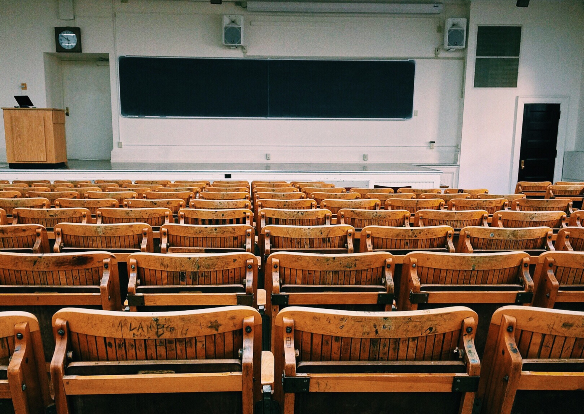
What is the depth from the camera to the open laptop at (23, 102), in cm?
772.1
